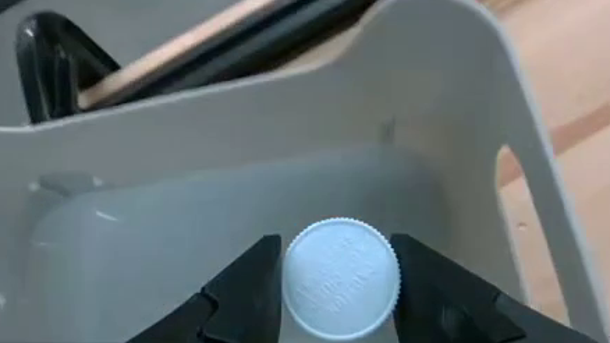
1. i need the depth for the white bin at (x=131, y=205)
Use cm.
18.3 centimeters
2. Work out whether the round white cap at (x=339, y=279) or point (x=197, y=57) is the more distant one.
Point (x=197, y=57)
